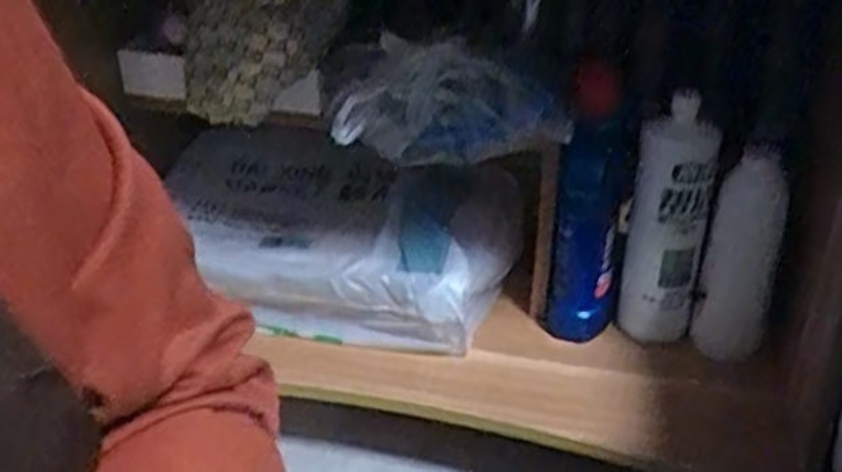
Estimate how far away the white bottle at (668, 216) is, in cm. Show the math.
Edges: (688, 89), (651, 342)
True span: about 24.8 cm
Span in pixels = sqrt((688 - 651)^2 + (342 - 89)^2) = 256 px
Focal length: about 860 px
Distance from the camera = focal length * true span / span in pixels = 860 * 24.8 / 256 = 83.3 cm
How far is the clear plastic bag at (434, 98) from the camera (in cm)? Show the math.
Edges: (327, 104), (573, 131)
True span: about 22.7 cm
Span in pixels = sqrt((573 - 327)^2 + (131 - 104)^2) = 247 px
Distance from the camera = focal length * true span / span in pixels = 860 * 22.7 / 247 = 79.0 cm
